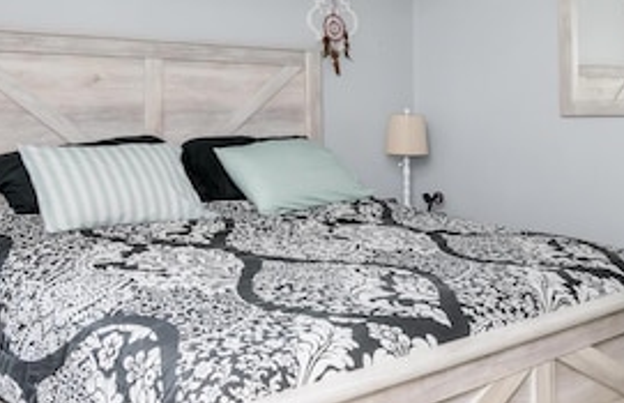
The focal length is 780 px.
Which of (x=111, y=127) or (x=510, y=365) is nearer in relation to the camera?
(x=510, y=365)

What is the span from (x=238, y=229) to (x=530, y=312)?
1.23 meters

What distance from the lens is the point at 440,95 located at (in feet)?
15.7

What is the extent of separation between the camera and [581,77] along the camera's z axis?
4036mm

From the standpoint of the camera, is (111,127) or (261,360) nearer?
(261,360)

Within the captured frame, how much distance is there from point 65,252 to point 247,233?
0.68m

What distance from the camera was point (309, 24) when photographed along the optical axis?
4.39m

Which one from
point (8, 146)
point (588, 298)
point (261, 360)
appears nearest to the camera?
point (261, 360)

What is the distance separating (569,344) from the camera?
7.15 feet

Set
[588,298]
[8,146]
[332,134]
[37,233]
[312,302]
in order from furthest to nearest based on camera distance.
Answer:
[332,134] > [8,146] > [37,233] > [588,298] > [312,302]

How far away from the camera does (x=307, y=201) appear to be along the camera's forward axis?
3.48 metres

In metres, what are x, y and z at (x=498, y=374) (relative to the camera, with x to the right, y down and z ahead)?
(0.46, 0.42, 1.98)

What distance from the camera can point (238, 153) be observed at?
3.57 m

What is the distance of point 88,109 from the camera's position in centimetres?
354

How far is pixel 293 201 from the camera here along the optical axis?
345 centimetres

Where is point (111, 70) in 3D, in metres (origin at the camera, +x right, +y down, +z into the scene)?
(-0.94, -0.62, 3.61)

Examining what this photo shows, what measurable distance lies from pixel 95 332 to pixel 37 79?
1834 millimetres

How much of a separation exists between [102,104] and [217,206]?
75cm

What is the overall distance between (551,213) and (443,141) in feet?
2.80

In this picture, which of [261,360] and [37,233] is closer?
[261,360]

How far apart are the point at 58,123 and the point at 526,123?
2.51m

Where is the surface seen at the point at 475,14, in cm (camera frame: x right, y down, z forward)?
(98, -113, 455)

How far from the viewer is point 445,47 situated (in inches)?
187
